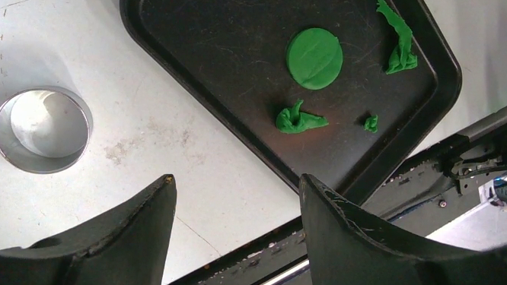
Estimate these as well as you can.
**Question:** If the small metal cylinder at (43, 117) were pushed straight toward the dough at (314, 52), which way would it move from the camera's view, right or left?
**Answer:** right

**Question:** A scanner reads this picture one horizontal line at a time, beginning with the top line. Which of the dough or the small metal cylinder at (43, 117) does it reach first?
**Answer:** the dough

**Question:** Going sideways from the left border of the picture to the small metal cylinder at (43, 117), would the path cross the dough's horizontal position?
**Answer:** no

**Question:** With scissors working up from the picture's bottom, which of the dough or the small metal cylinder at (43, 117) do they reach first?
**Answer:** the small metal cylinder

